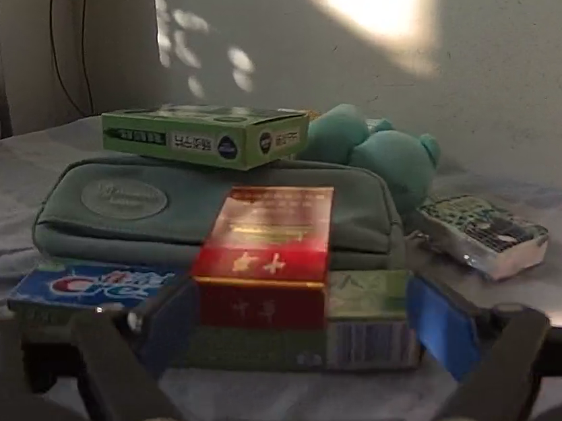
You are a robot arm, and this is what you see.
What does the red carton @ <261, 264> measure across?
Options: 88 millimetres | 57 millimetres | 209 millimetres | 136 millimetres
57 millimetres
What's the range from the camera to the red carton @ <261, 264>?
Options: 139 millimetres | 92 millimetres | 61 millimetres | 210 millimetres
210 millimetres
